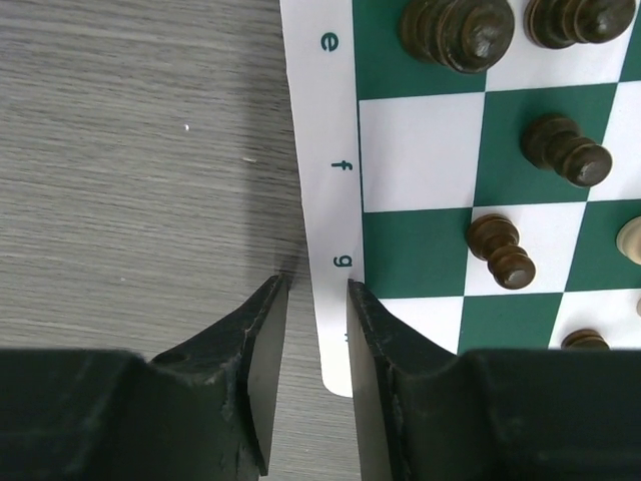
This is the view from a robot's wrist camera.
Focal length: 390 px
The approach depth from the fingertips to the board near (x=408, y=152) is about 1.9 cm.
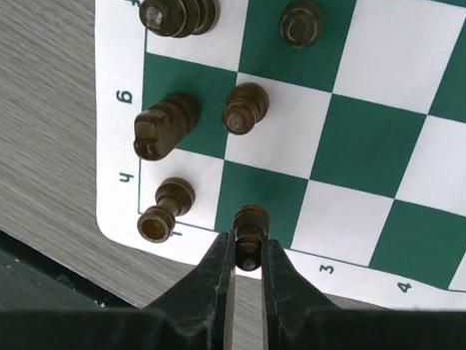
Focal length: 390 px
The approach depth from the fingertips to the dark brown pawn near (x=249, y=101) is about 3.1 cm.
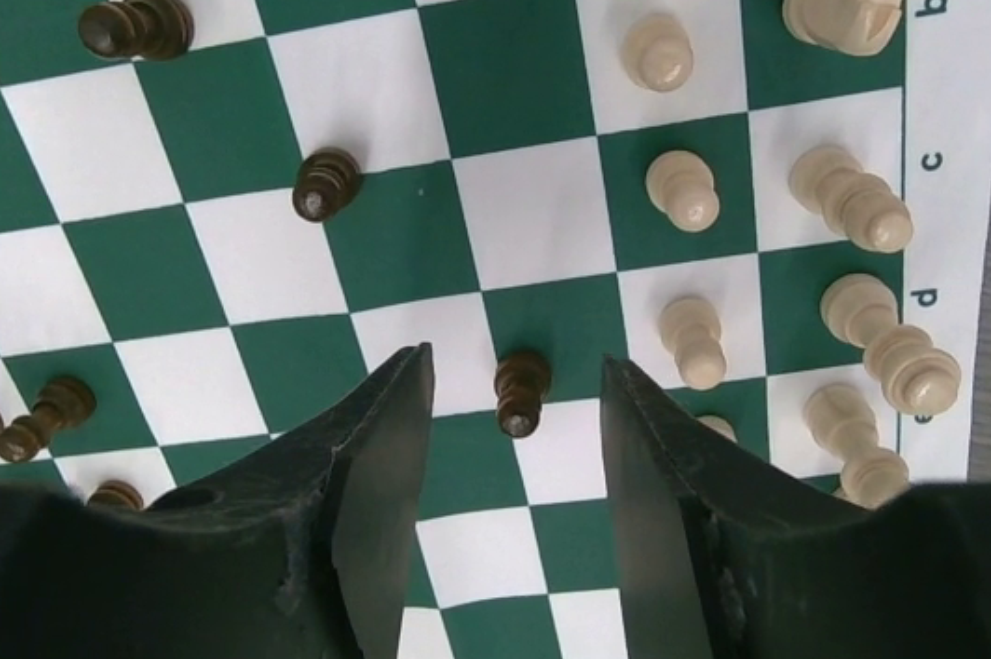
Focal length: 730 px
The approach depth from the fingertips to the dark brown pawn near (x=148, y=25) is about 6.4 cm.
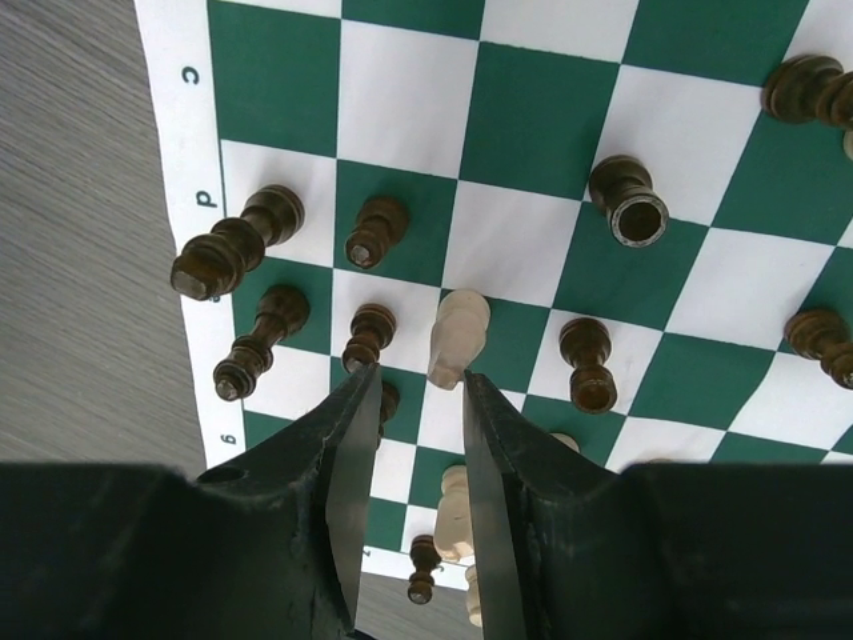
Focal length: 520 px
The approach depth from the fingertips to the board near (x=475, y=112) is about 5.4 cm.
